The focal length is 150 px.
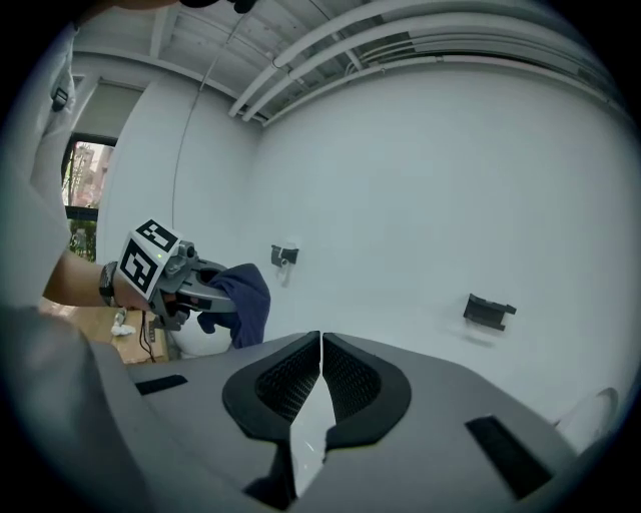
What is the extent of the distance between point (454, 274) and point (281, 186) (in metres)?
1.304

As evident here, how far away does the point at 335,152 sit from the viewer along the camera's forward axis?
0.881m

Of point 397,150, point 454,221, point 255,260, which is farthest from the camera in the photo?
point 255,260

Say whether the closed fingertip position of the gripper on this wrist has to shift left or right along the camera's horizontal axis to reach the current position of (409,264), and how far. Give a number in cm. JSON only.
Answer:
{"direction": "right", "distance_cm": 38.0}

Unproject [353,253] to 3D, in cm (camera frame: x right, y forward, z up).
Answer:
(15.5, 76.9, 2.6)

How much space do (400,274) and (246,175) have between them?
1928mm

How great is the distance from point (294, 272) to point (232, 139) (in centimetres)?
175.5

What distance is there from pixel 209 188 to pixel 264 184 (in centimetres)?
64.2

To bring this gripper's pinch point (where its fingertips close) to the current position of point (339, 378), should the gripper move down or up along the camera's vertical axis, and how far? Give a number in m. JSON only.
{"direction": "down", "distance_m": 0.026}

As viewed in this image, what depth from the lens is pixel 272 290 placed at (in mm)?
1154

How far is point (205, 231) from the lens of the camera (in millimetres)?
1391

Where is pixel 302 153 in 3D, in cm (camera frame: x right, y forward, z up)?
(-16.1, 107.4, 85.2)

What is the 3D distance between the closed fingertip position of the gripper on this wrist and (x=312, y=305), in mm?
830

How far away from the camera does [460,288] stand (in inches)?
18.49

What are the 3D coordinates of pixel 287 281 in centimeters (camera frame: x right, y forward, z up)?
(-24.9, 105.4, -15.7)

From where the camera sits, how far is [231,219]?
5.186 ft

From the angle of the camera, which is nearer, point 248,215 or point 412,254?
point 412,254

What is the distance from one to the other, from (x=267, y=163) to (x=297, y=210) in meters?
0.845

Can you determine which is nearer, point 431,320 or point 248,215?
point 431,320

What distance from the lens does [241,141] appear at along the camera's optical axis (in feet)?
4.687

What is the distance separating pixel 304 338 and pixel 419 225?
2.234ft

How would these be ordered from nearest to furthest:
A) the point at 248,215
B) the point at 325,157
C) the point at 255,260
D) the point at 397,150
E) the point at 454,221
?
the point at 454,221 → the point at 397,150 → the point at 325,157 → the point at 255,260 → the point at 248,215

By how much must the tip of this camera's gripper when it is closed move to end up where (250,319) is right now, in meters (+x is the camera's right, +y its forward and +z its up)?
(-0.094, 0.085, -0.031)

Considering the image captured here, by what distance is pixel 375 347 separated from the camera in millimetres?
82

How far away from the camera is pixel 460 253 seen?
18.87 inches

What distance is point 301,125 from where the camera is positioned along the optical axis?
112.7 cm
